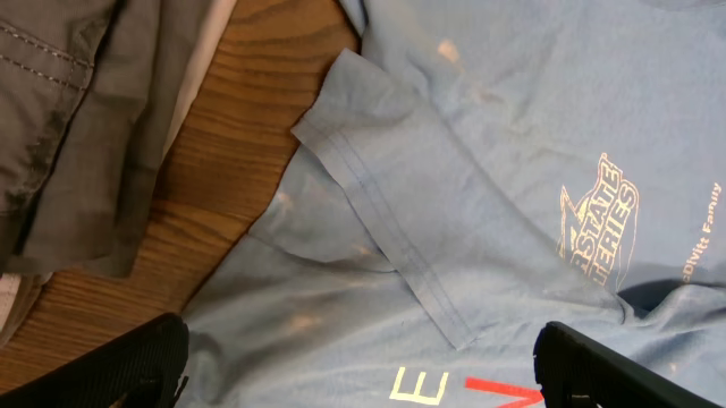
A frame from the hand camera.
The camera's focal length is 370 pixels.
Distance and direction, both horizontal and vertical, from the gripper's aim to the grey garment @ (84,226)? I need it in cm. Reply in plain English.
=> Aligning the claw with the grey garment @ (84,226) in the gripper's frame takes 9.9 centimetres to the left and 0.8 centimetres up.
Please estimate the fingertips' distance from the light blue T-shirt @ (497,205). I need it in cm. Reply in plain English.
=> Distance from the fingertips to the light blue T-shirt: 15.0 centimetres.
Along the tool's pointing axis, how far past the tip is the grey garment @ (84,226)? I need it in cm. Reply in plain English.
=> Along where the gripper points, the separation between its tips and the grey garment @ (84,226) is 4.3 centimetres.
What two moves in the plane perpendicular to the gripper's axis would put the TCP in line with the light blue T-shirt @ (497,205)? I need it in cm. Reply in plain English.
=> The sideways and vertical offset from the gripper's axis to the light blue T-shirt @ (497,205) is 7.9 centimetres to the right and 2.4 centimetres down.
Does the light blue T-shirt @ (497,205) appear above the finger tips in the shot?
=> Yes.
